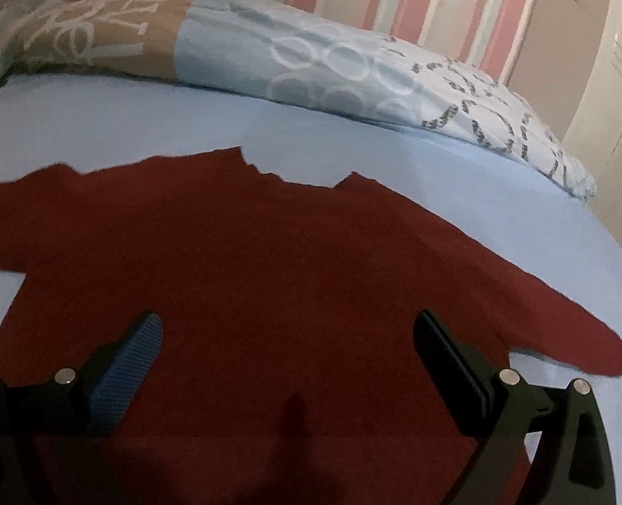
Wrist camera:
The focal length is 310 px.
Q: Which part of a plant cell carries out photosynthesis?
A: The chloroplast
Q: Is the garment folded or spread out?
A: Spread out flat
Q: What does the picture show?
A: A dark red long-sleeved garment lies on a light blue sheet, with patterned bedding behind it and two black gripper jaws in front.
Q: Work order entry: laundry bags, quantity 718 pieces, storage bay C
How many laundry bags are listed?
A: The work order lists 718 laundry bags.
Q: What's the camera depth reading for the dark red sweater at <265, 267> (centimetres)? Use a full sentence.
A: The distance between the lens and the dark red sweater at <265, 267> is 23.1 centimetres.
